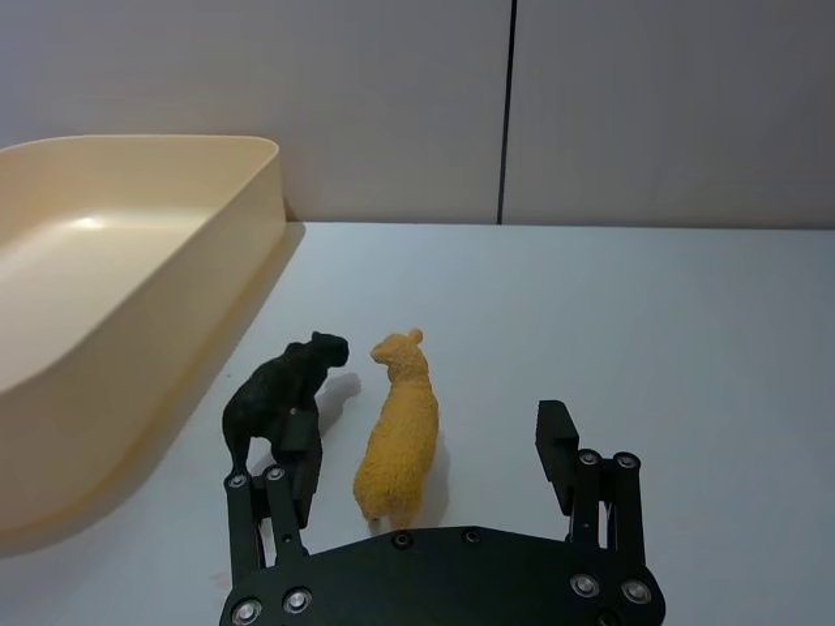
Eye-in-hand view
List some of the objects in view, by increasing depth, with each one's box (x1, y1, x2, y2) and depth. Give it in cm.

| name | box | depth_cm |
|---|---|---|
| yellow animal figurine | [354, 329, 438, 528] | 19.2 |
| black animal figurine | [222, 331, 350, 475] | 22.9 |
| beige plastic bin | [0, 136, 286, 536] | 44.6 |

